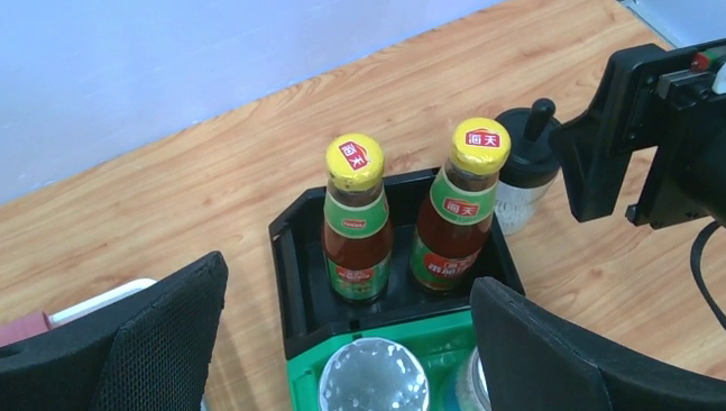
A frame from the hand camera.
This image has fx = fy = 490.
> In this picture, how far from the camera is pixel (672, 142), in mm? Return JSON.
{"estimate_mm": 227}
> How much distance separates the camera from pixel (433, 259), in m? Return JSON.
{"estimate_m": 0.363}
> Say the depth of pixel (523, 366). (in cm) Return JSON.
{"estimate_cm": 10.5}
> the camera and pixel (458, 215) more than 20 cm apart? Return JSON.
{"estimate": true}
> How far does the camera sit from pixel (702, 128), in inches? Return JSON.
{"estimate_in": 8.7}
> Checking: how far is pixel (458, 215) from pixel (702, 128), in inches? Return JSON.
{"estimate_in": 5.3}
